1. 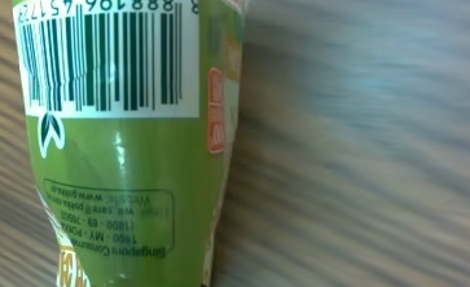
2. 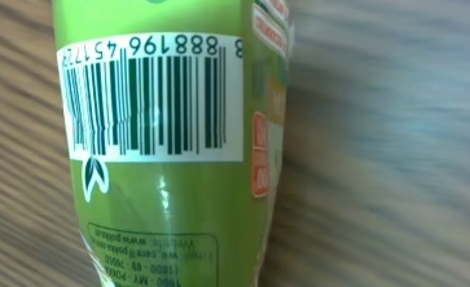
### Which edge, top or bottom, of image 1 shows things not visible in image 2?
bottom

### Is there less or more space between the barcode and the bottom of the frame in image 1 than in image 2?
more

